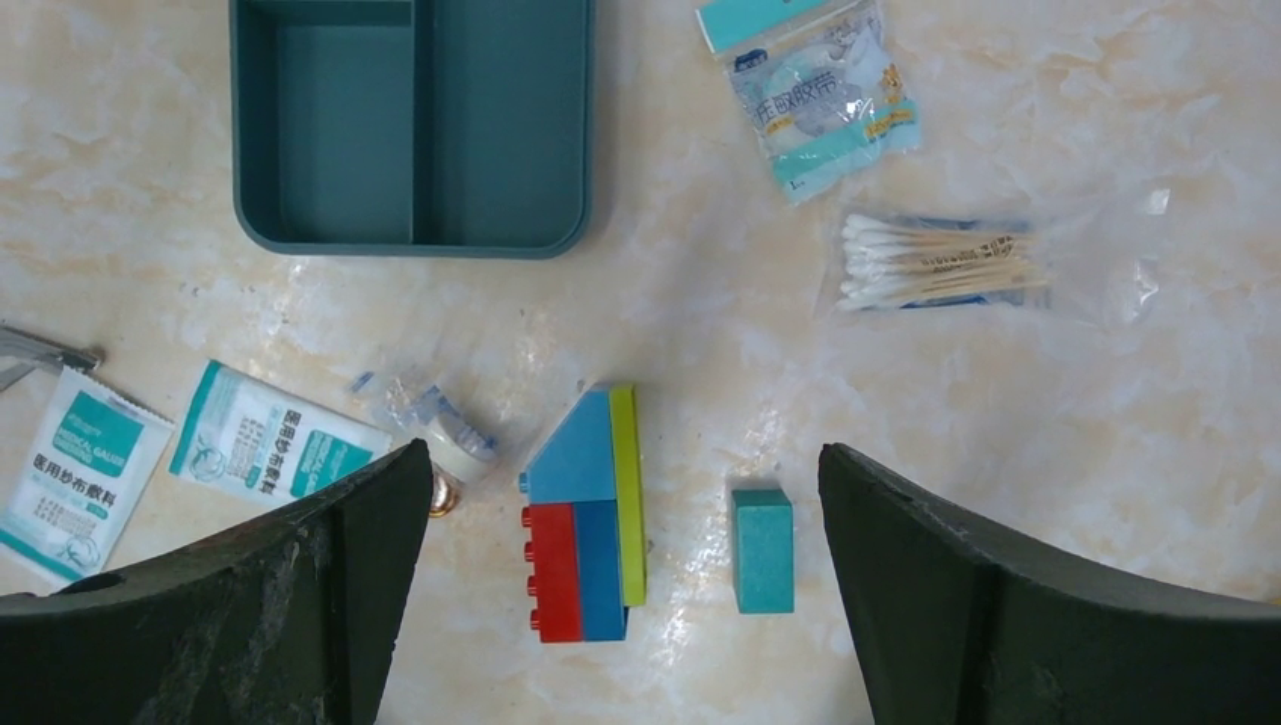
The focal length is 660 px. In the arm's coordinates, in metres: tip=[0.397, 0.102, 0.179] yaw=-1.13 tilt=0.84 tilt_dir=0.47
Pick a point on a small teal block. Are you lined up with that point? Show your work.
Small teal block: pixel (762, 506)
Spot straight below the gripper: (636, 405)
Error right in the picture ≈ 0.055 m
Error up in the picture ≈ -0.045 m
Picture right, in the arm's axes = (cos(yaw), sin(yaw)) = (cos(-1.13), sin(-1.13)) = (0.427, -0.904)
Picture up, in the arm's axes = (-sin(yaw), cos(yaw)) = (0.904, 0.427)
Move = error right × picture right + error up × picture up = 0.055 × (0.427, -0.904) + (-0.045) × (0.904, 0.427) = (-0.017, -0.069) m
New position = tip + move = (0.397, 0.102) + (-0.017, -0.069) = (0.380, 0.033) m
Length of the move = √((-0.017)² + (-0.069)²) = 0.071 m
Lined up (within 0.02 m)? 0.071 ≥ 0.02, so no
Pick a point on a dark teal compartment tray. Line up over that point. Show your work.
Dark teal compartment tray: pixel (411, 101)
Spot straight below the gripper: (636, 405)
Error right in the picture ≈ -0.101 m
Error up in the picture ≈ 0.132 m
Picture right, in the arm's axes = (cos(yaw), sin(yaw)) = (cos(-1.13), sin(-1.13)) = (0.427, -0.904)
Picture up, in the arm's axes = (-sin(yaw), cos(yaw)) = (0.904, 0.427)
Move = error right × picture right + error up × picture up = -0.101 × (0.427, -0.904) + 0.132 × (0.904, 0.427) = (0.076, 0.148) m
New position = tip + move = (0.397, 0.102) + (0.076, 0.148) = (0.473, 0.250) m
Length of the move = √(0.076² + 0.148²) = 0.166 m
Lined up already (within 0.02 m)? 0.166 ≥ 0.02, so no
